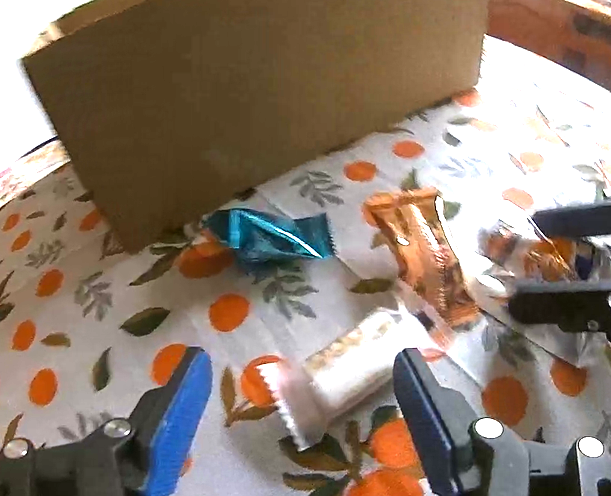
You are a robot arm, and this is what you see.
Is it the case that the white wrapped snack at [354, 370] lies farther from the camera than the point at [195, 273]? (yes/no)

No

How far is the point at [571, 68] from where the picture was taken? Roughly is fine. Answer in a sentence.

Relative to the camera, the point at [571, 68] sits at a depth of 95 cm.

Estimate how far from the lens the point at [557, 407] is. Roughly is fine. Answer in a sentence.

Looking through the camera, the point at [557, 407] is about 11 cm away.

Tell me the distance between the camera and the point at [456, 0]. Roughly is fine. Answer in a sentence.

The z-distance from the camera to the point at [456, 0] is 20 cm.

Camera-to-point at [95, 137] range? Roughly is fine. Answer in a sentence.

The point at [95, 137] sits 14 cm from the camera.

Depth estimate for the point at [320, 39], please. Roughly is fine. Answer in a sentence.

The point at [320, 39] sits 17 cm from the camera.

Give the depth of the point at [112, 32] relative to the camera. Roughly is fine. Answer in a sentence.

Looking through the camera, the point at [112, 32] is about 11 cm away.

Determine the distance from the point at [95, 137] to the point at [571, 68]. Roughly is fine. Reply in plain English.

Straight-line distance, the point at [95, 137] to the point at [571, 68]: 144 cm.

